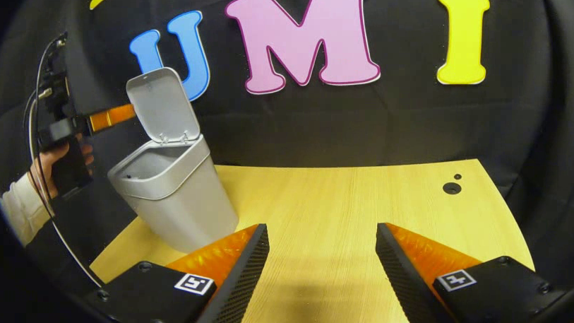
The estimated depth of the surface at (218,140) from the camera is 84.1 centimeters.
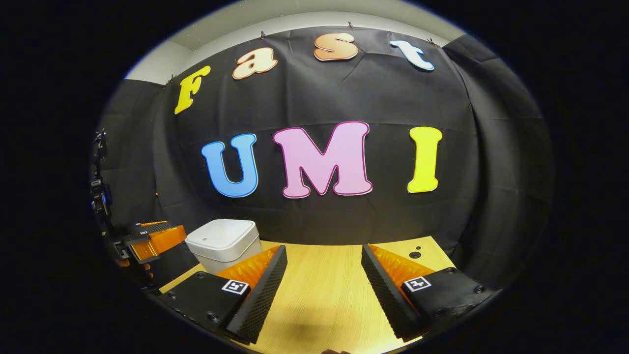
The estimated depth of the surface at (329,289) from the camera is 46.0 centimeters.
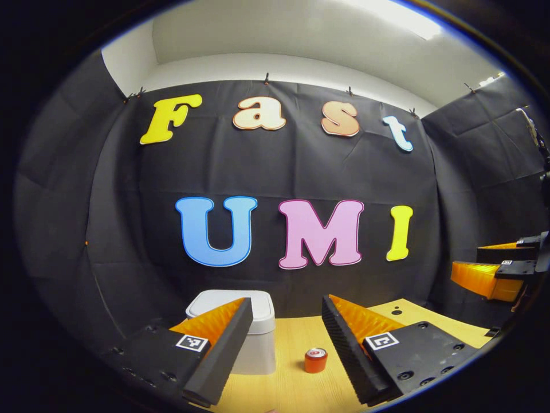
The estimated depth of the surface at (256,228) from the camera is 72.0 centimeters.
